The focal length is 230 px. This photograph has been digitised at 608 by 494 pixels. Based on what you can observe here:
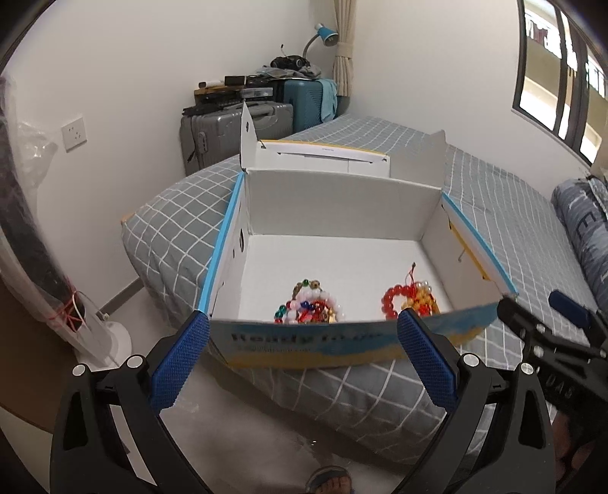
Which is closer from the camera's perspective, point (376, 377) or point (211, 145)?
point (376, 377)

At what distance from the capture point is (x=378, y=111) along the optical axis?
117.0 centimetres

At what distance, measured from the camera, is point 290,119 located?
3.111 ft

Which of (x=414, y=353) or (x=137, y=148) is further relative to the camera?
(x=137, y=148)

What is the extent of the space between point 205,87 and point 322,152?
0.588 m

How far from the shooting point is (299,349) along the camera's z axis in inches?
7.67

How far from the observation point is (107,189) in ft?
2.000

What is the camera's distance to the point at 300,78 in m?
0.920

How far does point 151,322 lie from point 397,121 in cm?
163.8

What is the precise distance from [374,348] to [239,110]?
0.859m

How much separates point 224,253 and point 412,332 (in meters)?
0.174

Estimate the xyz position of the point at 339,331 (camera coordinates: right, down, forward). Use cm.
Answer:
(2.9, 6.3, 17.2)

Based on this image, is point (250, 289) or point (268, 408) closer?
point (250, 289)

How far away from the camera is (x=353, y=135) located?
968mm

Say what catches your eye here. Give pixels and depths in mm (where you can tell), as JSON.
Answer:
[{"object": "open white cardboard box", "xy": [326, 201], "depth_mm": 358}, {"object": "blue lamp", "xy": [323, 36]}]

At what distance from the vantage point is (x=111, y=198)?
641 mm

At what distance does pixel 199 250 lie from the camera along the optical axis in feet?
1.179

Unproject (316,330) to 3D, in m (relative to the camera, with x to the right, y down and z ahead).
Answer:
(0.010, 0.060, 0.168)
